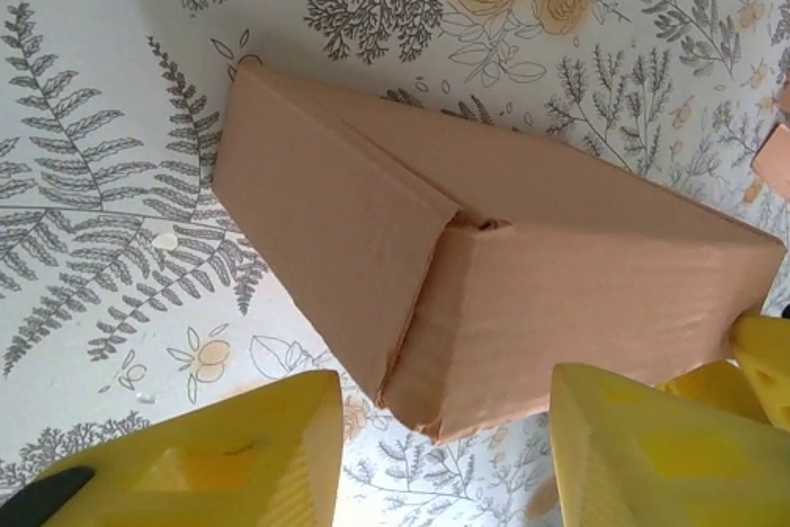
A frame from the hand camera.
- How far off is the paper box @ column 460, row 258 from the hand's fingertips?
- approx 22 mm
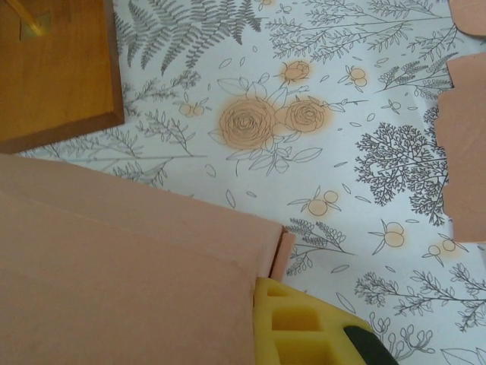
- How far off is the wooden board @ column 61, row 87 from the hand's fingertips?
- approx 214 mm
